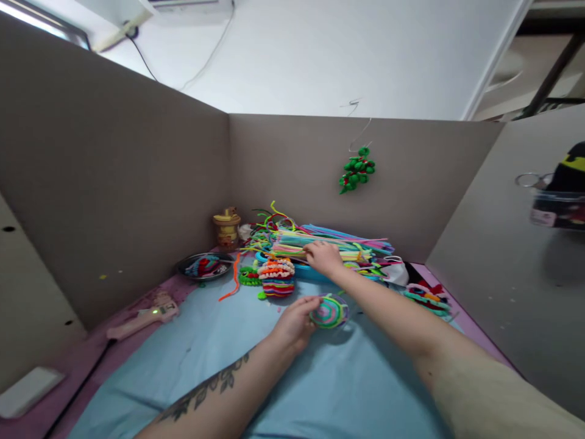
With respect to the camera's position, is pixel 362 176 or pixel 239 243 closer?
pixel 362 176

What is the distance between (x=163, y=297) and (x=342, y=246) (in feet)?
1.651

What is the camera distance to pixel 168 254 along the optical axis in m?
0.623

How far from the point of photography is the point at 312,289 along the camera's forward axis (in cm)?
53.0

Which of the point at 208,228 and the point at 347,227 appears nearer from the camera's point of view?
the point at 208,228

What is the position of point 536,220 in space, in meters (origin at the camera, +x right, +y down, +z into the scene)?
(0.388, 0.001, 0.302)

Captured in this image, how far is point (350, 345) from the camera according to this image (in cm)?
37.0

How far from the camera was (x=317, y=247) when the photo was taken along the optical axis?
18.48 inches

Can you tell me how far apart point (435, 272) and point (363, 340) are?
450 millimetres

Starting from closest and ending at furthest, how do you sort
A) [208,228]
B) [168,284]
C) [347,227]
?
[168,284] < [208,228] < [347,227]

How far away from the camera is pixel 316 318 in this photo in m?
0.372

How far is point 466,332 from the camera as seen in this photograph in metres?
0.447

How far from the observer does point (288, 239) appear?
571mm

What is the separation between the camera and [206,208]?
2.244ft

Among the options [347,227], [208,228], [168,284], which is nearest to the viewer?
[168,284]

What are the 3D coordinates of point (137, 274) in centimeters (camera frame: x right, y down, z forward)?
(-46.3, 22.0, 57.7)

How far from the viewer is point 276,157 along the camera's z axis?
2.298ft

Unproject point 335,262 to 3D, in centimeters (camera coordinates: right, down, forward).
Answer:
(10.2, 13.4, 44.7)

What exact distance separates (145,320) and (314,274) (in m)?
0.422

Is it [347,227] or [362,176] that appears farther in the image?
[347,227]

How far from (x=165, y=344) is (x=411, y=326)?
0.416m

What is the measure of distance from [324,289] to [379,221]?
44.4 cm

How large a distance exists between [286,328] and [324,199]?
0.601 metres
